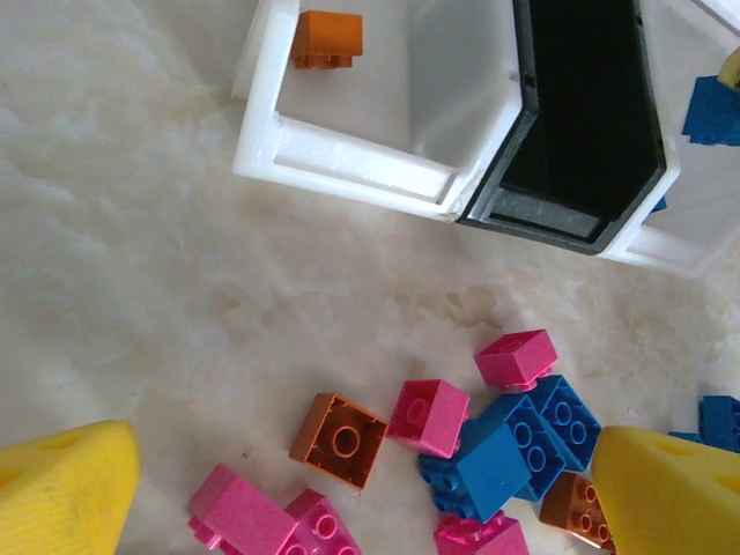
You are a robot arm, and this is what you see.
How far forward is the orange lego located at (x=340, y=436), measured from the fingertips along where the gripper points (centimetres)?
About 8.4cm.
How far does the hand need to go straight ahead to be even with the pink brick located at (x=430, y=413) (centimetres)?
About 9.4cm.
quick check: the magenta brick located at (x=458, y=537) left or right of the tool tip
Right.
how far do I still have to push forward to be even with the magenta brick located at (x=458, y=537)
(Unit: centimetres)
About 7.4cm.
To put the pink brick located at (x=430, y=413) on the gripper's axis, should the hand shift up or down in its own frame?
Down.
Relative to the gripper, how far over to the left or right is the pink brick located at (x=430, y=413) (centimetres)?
Right 3.0cm.
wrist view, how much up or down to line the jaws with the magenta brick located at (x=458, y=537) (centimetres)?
Down 13.6cm.
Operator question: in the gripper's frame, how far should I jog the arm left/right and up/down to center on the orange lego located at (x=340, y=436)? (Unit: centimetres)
Left 1.1cm, then down 8.0cm.
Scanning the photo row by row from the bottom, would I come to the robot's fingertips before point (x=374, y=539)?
No.
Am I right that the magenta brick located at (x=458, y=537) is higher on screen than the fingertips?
No.
